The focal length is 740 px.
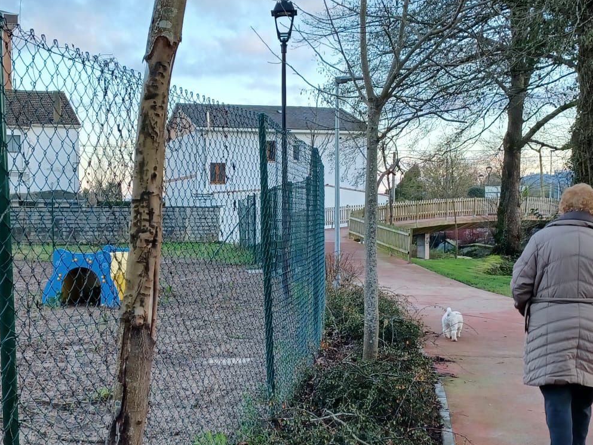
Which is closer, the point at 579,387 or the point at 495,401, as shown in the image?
the point at 579,387

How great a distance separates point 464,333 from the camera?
1048cm

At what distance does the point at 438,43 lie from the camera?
21.7 feet

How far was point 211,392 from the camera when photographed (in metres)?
6.65

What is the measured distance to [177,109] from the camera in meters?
3.99

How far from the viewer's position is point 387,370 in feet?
20.0

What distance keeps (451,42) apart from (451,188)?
44989 millimetres

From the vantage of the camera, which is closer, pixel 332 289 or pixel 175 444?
pixel 175 444

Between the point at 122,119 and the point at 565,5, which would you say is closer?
the point at 122,119

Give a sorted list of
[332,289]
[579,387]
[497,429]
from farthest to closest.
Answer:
1. [332,289]
2. [497,429]
3. [579,387]

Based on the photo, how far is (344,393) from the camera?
214 inches

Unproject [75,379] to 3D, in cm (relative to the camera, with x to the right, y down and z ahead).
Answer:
(-221, 157, 717)

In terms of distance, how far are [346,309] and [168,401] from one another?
12.1 ft

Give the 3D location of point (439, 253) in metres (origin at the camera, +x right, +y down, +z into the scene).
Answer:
(5.56, 1.26, 30.18)

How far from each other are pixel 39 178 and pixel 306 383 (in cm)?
381

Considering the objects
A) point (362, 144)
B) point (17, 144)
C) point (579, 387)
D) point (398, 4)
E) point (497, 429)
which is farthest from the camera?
point (362, 144)

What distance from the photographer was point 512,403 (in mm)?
6728

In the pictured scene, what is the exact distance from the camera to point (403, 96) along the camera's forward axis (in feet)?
24.4

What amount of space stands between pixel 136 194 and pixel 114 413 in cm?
54

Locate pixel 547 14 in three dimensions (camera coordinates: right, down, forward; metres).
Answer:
(2.53, -2.12, 8.14)

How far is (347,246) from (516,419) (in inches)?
842

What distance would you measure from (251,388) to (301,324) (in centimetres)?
119

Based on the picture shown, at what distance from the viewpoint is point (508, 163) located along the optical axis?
25501 millimetres
